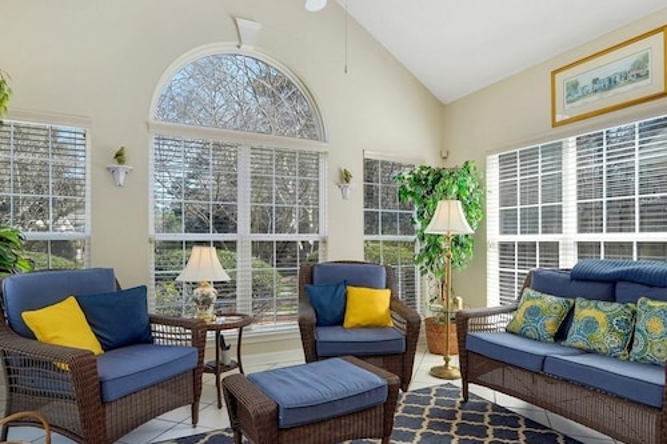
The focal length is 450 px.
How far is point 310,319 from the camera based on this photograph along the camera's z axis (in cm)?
353

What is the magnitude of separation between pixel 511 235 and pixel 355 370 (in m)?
2.76

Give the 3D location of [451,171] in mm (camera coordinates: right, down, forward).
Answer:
(1230, -526, 4716)

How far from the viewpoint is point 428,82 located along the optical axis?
17.5 feet

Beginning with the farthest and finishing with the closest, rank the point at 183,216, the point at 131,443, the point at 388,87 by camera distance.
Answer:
the point at 388,87
the point at 183,216
the point at 131,443

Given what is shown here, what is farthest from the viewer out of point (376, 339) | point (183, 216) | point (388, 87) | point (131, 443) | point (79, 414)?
point (388, 87)

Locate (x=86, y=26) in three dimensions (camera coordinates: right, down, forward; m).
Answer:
(-1.99, -1.58, 3.73)

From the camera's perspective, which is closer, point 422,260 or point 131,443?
point 131,443

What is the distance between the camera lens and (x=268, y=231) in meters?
4.55

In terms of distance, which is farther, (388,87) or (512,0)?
(388,87)

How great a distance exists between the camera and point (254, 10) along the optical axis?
14.6 feet

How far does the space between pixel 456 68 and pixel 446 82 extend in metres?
0.28

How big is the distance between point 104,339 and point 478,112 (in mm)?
4220

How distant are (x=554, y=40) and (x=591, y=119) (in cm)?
79

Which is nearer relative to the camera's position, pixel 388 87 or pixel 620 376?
pixel 620 376

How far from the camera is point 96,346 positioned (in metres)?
2.81

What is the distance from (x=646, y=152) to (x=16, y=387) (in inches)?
177

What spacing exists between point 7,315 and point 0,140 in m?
1.55

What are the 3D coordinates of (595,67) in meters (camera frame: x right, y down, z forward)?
(2.19, -1.29, 3.78)

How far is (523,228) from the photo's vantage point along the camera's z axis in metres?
4.56

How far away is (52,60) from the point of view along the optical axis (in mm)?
3602

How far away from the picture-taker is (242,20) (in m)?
4.35

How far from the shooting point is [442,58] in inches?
191
